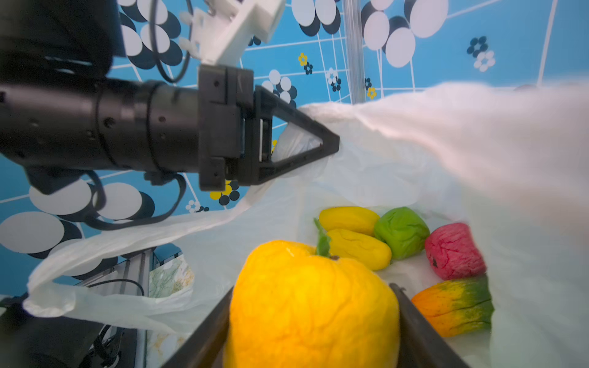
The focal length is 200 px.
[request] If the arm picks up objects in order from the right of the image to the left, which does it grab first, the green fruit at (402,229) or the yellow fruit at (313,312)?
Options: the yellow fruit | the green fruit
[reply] the green fruit
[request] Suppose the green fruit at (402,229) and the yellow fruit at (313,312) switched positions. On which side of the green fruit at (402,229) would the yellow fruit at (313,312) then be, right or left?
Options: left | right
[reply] right
